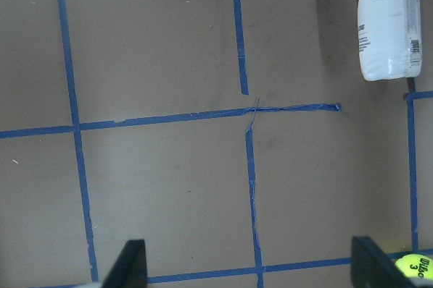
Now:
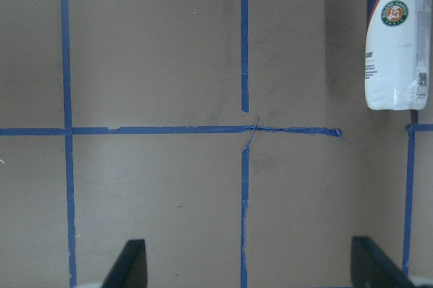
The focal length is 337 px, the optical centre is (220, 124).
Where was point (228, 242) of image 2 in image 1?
[239, 222]
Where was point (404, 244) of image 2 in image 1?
[411, 211]
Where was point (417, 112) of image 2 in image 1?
[413, 80]
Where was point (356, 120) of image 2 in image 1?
[354, 93]
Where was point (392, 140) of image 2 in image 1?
[391, 110]
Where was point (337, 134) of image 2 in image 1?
[337, 109]
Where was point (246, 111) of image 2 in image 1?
[246, 93]
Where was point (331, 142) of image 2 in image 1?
[331, 117]
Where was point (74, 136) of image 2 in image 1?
[82, 132]
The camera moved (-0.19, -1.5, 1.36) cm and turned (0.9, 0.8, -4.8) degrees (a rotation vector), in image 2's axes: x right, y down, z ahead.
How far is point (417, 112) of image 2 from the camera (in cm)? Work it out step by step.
Match in image 1: (413, 80)
Lens distortion: small
Without the rotation = (413, 80) rotated by (-0.9, -0.8, 4.8) degrees = (409, 102)
Parallax in y = 102 - 112 = -10 px
Pixels from centre = 102 - 124 = -22 px
Depth = (focal length * move down - pixels from centre * move ahead) / parallax = (337 * (-1.5) - (-22) * 1.36) / (-10) = (-505.5 - (-29.92)) / (-10) = -475.58 / (-10) = 47.6 cm
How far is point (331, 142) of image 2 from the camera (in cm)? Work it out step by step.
Match in image 1: (331, 117)
Lens distortion: small
Without the rotation = (331, 117) rotated by (-0.9, -0.8, 4.8) degrees = (326, 131)
Parallax in y = 131 - 142 = -11 px
Pixels from centre = 131 - 124 = 7 px
Depth = (focal length * move down - pixels from centre * move ahead) / parallax = (337 * (-1.5) - 7 * 1.36) / (-11) = (-505.5 - 9.52) / (-11) = -515.02 / (-11) = 46.8 cm
